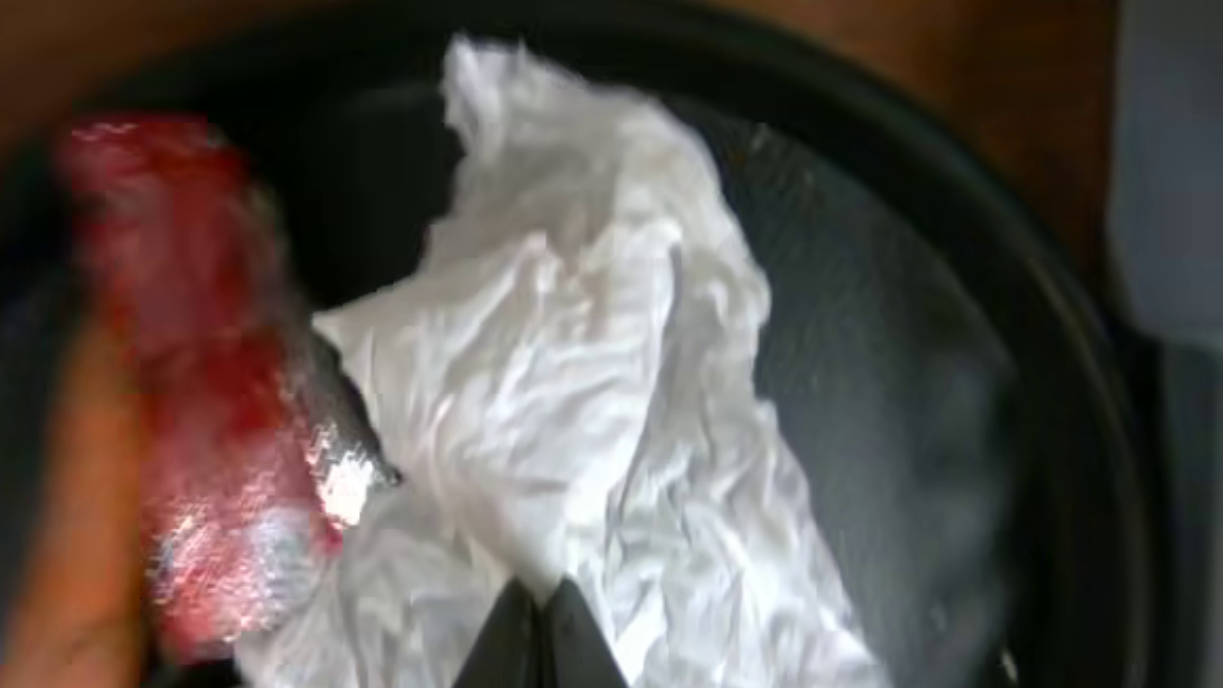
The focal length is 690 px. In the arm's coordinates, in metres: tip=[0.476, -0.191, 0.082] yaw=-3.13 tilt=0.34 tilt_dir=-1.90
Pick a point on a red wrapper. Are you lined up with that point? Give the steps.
Red wrapper: pixel (206, 430)
Going straight down, the gripper lands at: (505, 452)
Error right in the picture ≈ -0.067 m
Error up in the picture ≈ 0.012 m
Picture right, in the arm's axes = (cos(yaw), sin(yaw)) = (cos(-3.13), sin(-3.13)) = (-1.000, -0.012)
Picture up, in the arm's axes = (-sin(yaw), cos(yaw)) = (0.012, -1.000)
Move = error right × picture right + error up × picture up = -0.067 × (-1.000, -0.012) + 0.012 × (0.012, -1.000) = (0.067, -0.011) m
Goal = tip + move = (0.476, -0.191) + (0.067, -0.011) = (0.543, -0.202) m
Distance to move = √(0.067² + (-0.011)²) = 0.068 m
Lined up (within 0.02 m)? 0.068 ≥ 0.02, so no
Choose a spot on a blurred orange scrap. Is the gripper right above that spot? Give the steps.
Blurred orange scrap: pixel (41, 581)
Going straight down, the gripper lands at: (505, 452)
Error right in the picture ≈ -0.106 m
Error up in the picture ≈ -0.023 m
Picture right, in the arm's axes = (cos(yaw), sin(yaw)) = (cos(-3.13), sin(-3.13)) = (-1.000, -0.012)
Picture up, in the arm's axes = (-sin(yaw), cos(yaw)) = (0.012, -1.000)
Move = error right × picture right + error up × picture up = -0.106 × (-1.000, -0.012) + (-0.023) × (0.012, -1.000) = (0.106, 0.024) m
Goal = tip + move = (0.476, -0.191) + (0.106, 0.024) = (0.582, -0.167) m
Distance to move = √(0.106² + 0.024²) = 0.109 m
Lined up (within 0.02 m)? 0.109 ≥ 0.02, so no
